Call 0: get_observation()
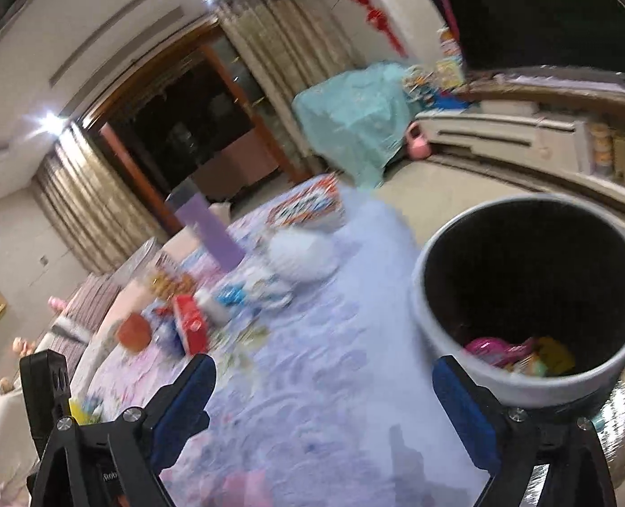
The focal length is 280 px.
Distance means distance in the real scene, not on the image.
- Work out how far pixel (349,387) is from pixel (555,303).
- 23.0 cm
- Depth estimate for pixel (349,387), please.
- 19.2 cm
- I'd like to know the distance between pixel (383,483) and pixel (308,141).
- 255.8 cm
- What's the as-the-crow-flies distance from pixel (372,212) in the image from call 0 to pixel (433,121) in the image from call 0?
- 146.3 cm
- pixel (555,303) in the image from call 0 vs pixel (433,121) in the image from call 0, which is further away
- Pixel (433,121) in the image from call 0
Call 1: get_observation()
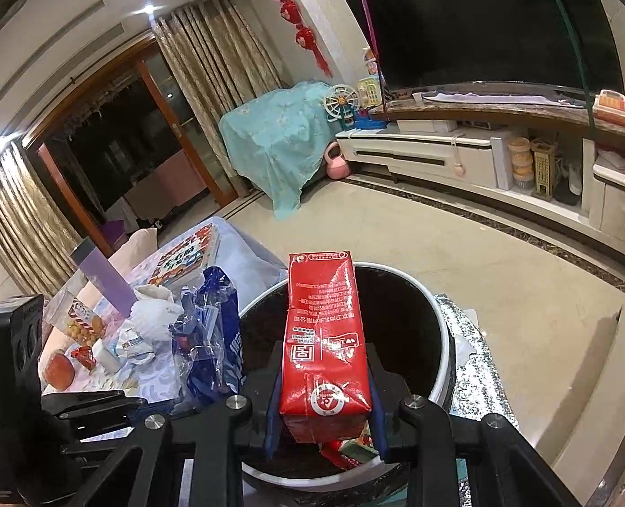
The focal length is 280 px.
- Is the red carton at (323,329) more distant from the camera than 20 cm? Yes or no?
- No
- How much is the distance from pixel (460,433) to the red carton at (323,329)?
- 6.4 cm
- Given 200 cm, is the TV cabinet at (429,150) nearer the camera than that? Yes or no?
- Yes
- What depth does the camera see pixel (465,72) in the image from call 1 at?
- 83.2 cm
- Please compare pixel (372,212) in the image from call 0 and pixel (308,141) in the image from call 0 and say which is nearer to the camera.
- Pixel (372,212) in the image from call 0
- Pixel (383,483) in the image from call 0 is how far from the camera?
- 11.8 cm
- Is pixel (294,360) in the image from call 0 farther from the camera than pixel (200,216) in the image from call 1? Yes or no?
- No
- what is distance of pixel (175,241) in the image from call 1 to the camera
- 71.1 cm
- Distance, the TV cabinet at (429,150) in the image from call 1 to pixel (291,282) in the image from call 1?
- 120.7 cm
